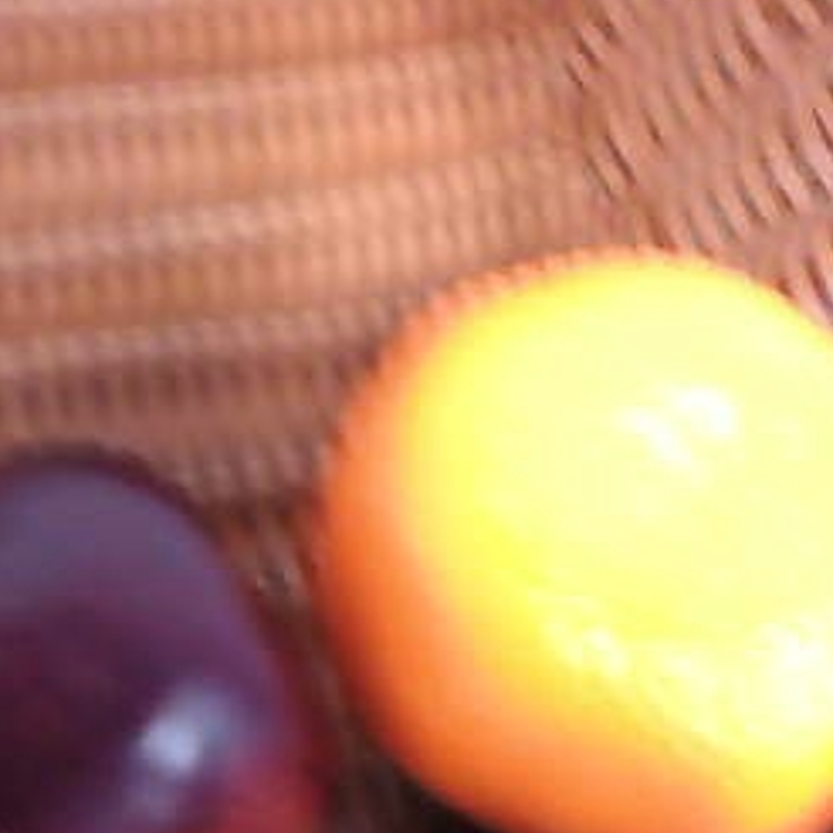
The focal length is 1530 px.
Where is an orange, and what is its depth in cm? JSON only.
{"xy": [631, 550], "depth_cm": 17.0}
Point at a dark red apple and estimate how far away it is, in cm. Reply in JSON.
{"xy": [52, 678], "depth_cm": 15.5}
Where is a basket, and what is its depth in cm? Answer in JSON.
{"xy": [89, 137], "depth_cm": 24.8}
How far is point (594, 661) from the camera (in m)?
0.168
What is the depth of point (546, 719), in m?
0.171
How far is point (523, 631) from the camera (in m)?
0.170
